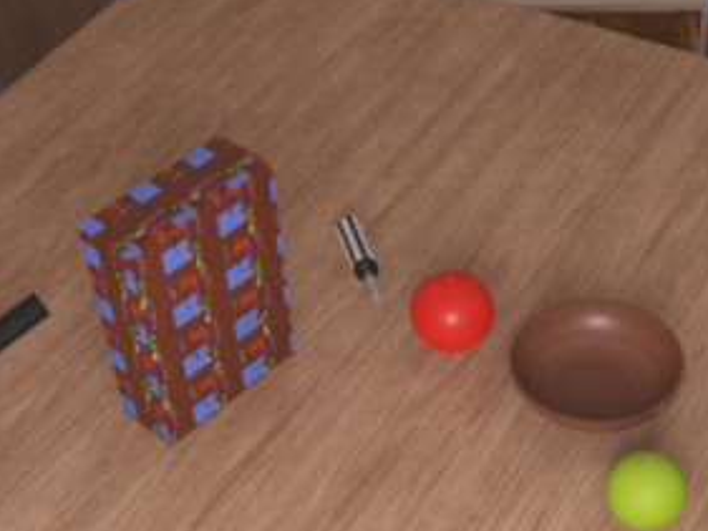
the spot at column 109, row 265 depth: 1.15 m
the bowl near column 595, row 366 depth value: 1.29 m
depth at the box near column 192, row 285: 1.18 m
distance from the bowl near column 595, row 366 to the spot at column 190, row 295: 0.35 m
